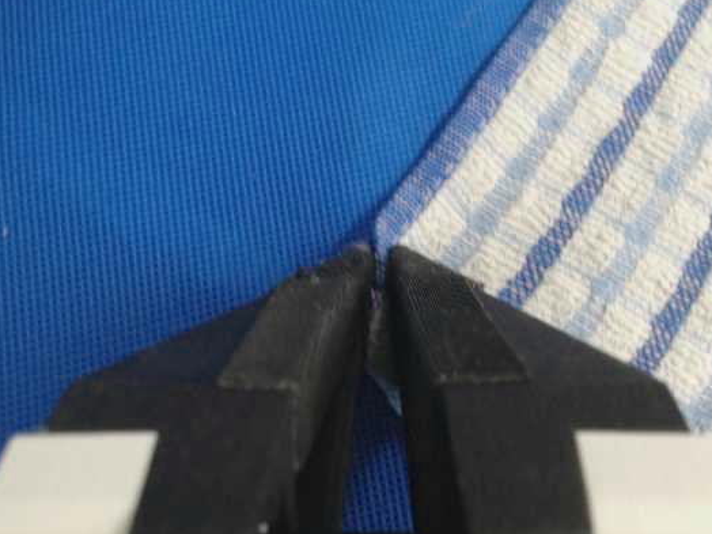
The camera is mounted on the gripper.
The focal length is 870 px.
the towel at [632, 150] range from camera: 16.2 cm.
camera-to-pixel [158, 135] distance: 15.6 cm.
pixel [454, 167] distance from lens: 17.1 cm.
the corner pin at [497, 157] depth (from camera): Corner pin not found.
